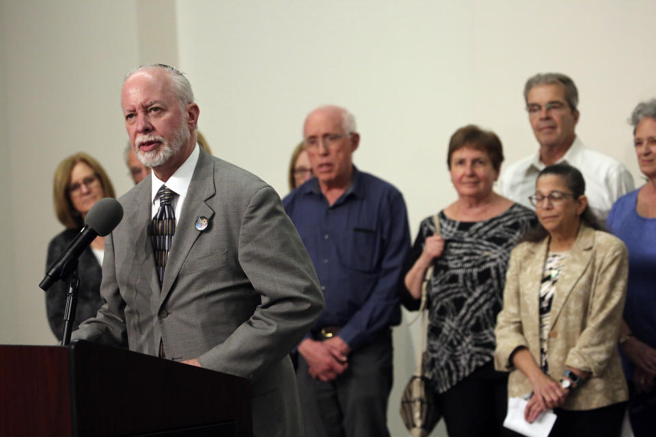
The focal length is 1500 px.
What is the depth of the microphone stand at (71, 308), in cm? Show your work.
Edges: (74, 261), (67, 346)
Real span parallel to the image plane ≈ 18.1 cm
Span in pixels = √((74 - 67)² + (346 - 261)²) = 85 px
Distance from the camera = focal length × real span / span in pixels = 1500 × 18.1 / 85 = 319.4 cm
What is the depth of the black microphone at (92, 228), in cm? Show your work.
Edges: (117, 200), (41, 289)
Real span parallel to the image plane ≈ 25.1 cm
Span in pixels = √((117 - 41)² + (289 - 200)²) = 117 px
Distance from the camera = focal length × real span / span in pixels = 1500 × 25.1 / 117 = 321.8 cm
